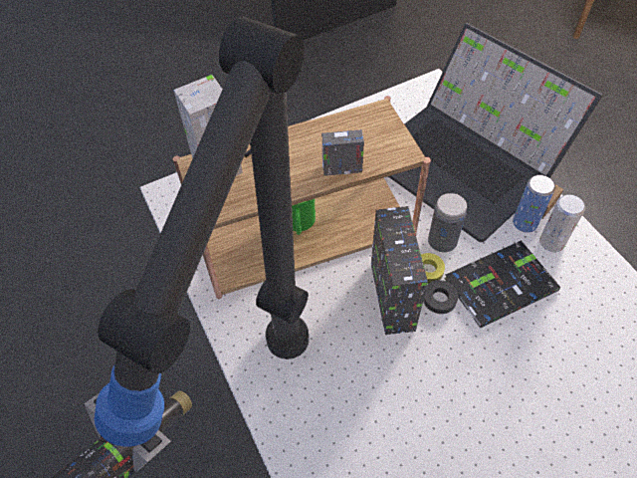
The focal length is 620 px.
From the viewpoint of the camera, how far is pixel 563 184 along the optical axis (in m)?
2.259

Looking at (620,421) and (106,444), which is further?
(620,421)

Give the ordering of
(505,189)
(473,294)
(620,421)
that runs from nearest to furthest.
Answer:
(620,421)
(473,294)
(505,189)

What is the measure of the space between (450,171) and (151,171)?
4.266 feet

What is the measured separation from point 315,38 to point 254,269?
174.5 centimetres

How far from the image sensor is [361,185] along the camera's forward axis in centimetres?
142.7

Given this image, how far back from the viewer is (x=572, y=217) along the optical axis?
122.6 cm

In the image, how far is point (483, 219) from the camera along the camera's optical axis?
136.8cm

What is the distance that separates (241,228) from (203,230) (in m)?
0.729

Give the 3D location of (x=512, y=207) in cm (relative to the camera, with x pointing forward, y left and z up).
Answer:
(138.5, -42.3, 6.9)

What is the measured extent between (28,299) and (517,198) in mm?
1574

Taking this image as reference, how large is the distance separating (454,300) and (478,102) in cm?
51.1

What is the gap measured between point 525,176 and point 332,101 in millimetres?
1245

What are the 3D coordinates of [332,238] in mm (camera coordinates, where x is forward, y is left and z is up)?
(1346, -31, 1)

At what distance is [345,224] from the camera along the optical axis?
53.79 inches

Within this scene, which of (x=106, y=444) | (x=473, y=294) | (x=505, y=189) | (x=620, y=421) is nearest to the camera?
(x=106, y=444)

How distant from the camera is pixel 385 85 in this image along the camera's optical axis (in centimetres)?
257.6

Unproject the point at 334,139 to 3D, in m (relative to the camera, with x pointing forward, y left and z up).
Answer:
(1.088, -0.028, 0.173)

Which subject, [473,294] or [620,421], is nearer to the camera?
[620,421]

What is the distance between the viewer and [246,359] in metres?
1.204

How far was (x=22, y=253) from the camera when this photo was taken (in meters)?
2.138

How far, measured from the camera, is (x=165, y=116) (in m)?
2.508
